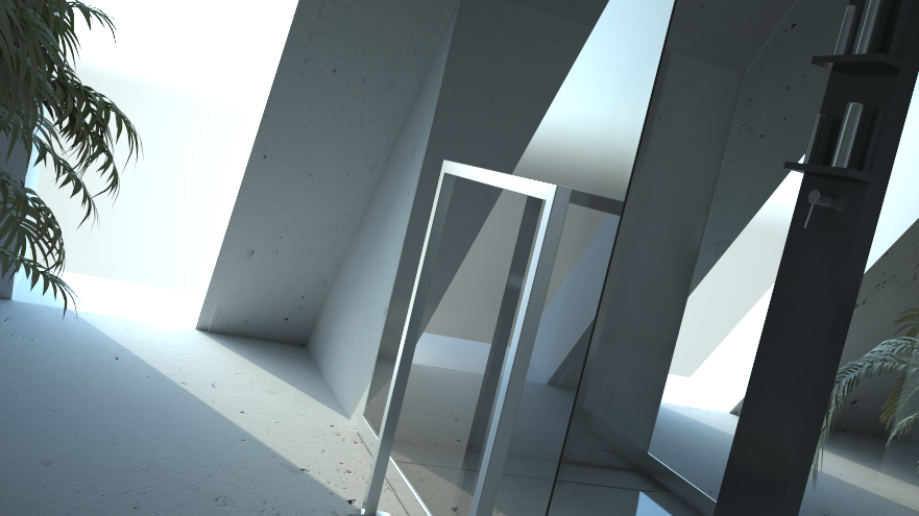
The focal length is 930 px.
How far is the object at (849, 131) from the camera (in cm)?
240.0
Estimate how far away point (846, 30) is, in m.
2.465
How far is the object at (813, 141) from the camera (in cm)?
251.5
